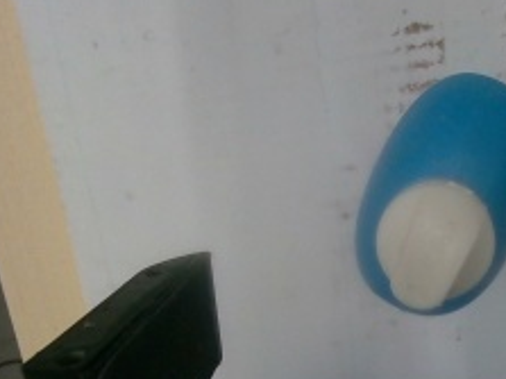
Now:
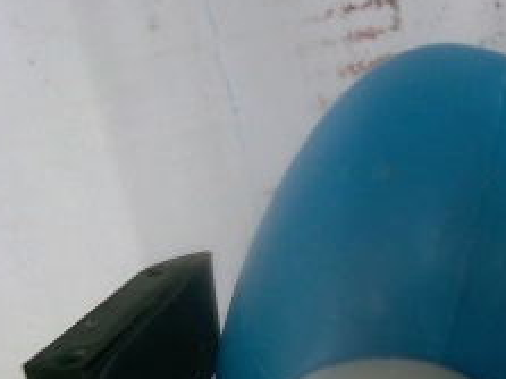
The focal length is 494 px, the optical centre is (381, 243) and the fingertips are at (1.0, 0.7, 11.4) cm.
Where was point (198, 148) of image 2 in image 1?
[300, 135]
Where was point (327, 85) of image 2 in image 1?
[392, 97]
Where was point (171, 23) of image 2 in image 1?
[290, 49]
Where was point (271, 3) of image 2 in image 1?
[360, 40]
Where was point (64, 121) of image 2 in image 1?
[209, 111]
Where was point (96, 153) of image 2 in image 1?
[229, 134]
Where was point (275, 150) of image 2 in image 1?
[352, 140]
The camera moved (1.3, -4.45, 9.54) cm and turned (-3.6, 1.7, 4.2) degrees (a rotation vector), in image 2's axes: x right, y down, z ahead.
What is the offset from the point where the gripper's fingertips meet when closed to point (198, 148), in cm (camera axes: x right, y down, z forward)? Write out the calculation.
Match in image 1: (300, 135)
Lens distortion: small
Without the rotation = (300, 135) rotated by (3.6, -1.7, -4.2) degrees = (274, 108)
Parallax in x = 274 − 198 = 76 px
Pixels from centre = 274 − 381 = -107 px
Depth = (focal length × move right − pixels from centre × move ahead) ÷ parallax = (494 × 1.3 − (-107) × 9.54) ÷ 76 = (642.2 − (-1020.78)) ÷ 76 = 1662.98 ÷ 76 = 21.9 cm
Right of the camera = (x − centre x) × depth ÷ focal length = (198 − 381) × 21.9 ÷ 494 = -8.1 cm
Down from the camera = (y − centre y) × depth ÷ focal length = (148 − 243) × 21.9 ÷ 494 = -4.2 cm
Offset = (right, down, depth) − fingertips = (-8.1, -4.2, 21.9) − (1.0, 0.7, 11.4) = (-9.1, -4.9, 10.5) cm
Between the fingers? no
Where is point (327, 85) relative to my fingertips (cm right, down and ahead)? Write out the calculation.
Match in image 1: (392, 97)
Lens distortion: small
Without the rotation = (392, 97) rotated by (3.6, -1.7, -4.2) degrees = (365, 63)
Parallax in x = 365 − 327 = 38 px
Pixels from centre = 365 − 381 = -16 px
Depth = (focal length × move right − pixels from centre × move ahead) ÷ parallax = (494 × 1.3 − (-16) × 9.54) ÷ 38 = (642.2 − (-152.64)) ÷ 38 = 794.84 ÷ 38 = 20.9 cm
Right of the camera = (x − centre x) × depth ÷ focal length = (327 − 381) × 20.9 ÷ 494 = -2.3 cm
Down from the camera = (y − centre y) × depth ÷ focal length = (85 − 243) × 20.9 ÷ 494 = -6.7 cm
Offset = (right, down, depth) − fingertips = (-2.3, -6.7, 20.9) − (1.0, 0.7, 11.4) = (-3.3, -7.4, 9.5) cm
Between the fingers? no
